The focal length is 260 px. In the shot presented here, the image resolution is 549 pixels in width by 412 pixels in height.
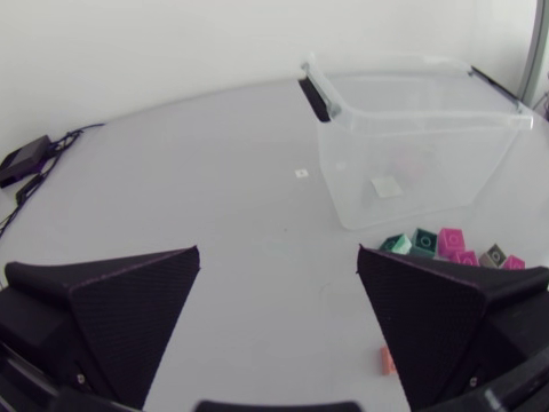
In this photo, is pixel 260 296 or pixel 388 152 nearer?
pixel 388 152

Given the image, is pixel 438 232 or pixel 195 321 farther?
pixel 438 232

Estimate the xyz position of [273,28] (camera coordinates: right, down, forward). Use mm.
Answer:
(-3, -442, 538)

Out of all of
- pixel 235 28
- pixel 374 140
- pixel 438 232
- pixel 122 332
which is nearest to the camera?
pixel 122 332

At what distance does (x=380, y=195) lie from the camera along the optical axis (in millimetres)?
271

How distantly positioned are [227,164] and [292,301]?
10.14 inches

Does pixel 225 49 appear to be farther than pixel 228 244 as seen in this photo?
Yes

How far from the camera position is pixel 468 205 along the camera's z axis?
1.074ft

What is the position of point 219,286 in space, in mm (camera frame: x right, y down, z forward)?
(-64, 95, 288)

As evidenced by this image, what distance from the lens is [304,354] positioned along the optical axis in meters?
0.23

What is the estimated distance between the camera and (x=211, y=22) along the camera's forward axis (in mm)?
494

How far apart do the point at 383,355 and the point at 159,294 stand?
237 millimetres

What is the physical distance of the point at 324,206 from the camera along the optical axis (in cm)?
35.4

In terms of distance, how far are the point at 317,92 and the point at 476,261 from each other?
0.912 ft

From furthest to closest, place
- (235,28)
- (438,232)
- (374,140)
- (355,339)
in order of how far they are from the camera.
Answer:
1. (235,28)
2. (438,232)
3. (355,339)
4. (374,140)

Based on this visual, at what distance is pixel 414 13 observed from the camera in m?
0.54

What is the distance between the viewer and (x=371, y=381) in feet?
0.66

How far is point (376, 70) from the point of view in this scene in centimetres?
31.3

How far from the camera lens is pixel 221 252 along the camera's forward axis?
31.9 cm

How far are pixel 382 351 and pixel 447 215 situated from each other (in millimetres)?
221

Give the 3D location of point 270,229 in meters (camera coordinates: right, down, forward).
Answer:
(-0.005, 0.031, 0.336)

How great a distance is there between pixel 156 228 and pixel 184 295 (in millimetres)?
290

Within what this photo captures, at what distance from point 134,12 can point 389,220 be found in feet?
2.25
